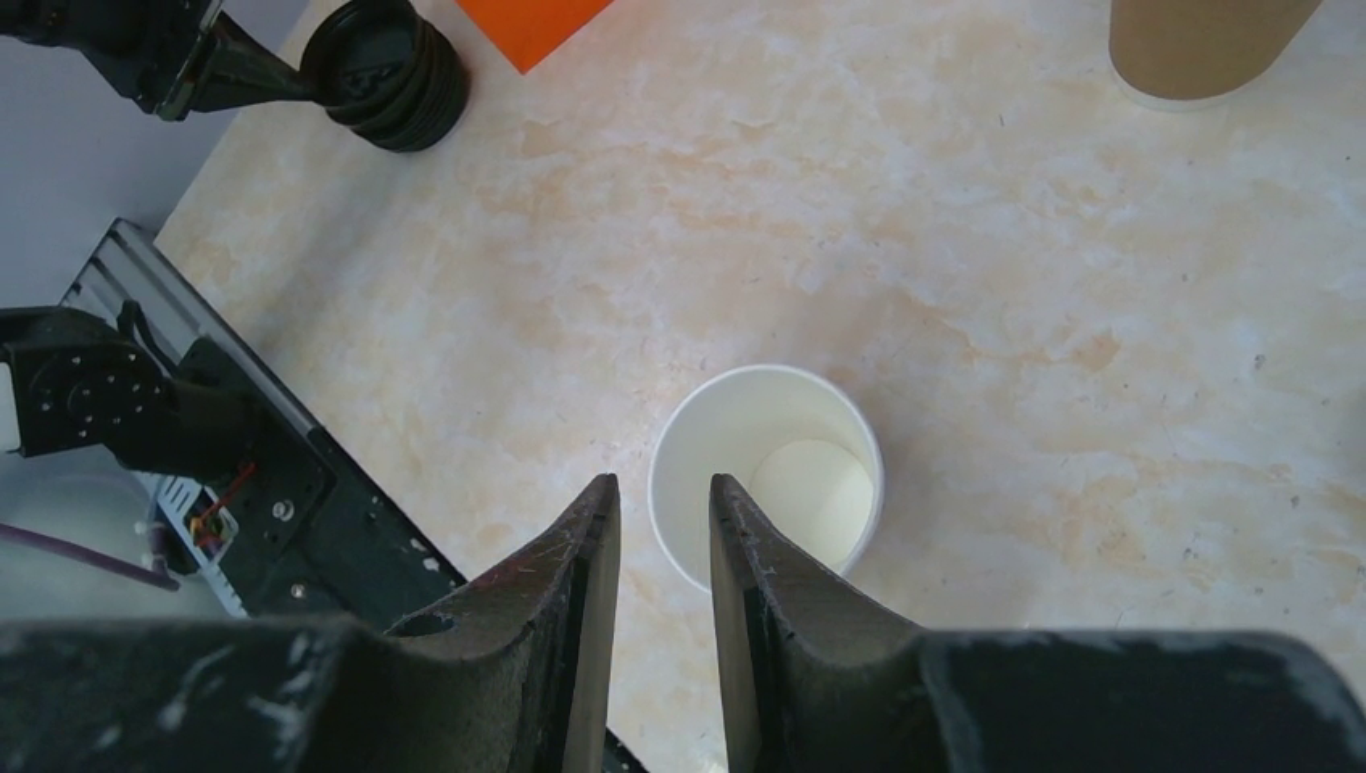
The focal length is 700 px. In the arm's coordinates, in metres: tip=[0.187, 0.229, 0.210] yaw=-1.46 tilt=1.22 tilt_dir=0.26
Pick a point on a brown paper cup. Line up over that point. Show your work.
Brown paper cup: at (1192, 47)
Where the gripper would land: (835, 559)
Gap right in the image ≈ 0.164 m
Gap up in the image ≈ 0.185 m
Image right, in the arm's axes = (cos(yaw), sin(yaw)) = (cos(-1.46), sin(-1.46)) = (0.111, -0.994)
Image up, in the arm's axes = (-sin(yaw), cos(yaw)) = (0.994, 0.111)
Move = gap right × image right + gap up × image up = 0.164 × (0.111, -0.994) + 0.185 × (0.994, 0.111) = (0.202, -0.142) m
Goal = tip + move = (0.187, 0.229) + (0.202, -0.142) = (0.389, 0.087) m
Length of the move = √(0.202² + (-0.142)²) = 0.247 m
Lined up before the move (within 0.02 m)? 0.247 ≥ 0.02, so no
